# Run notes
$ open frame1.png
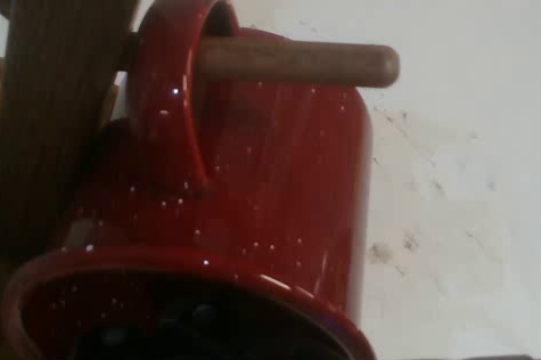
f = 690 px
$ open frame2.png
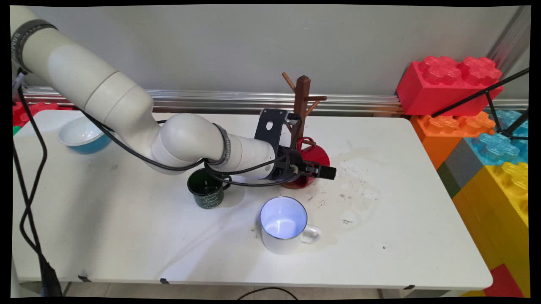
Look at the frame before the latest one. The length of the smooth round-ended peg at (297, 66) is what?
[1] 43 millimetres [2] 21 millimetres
1
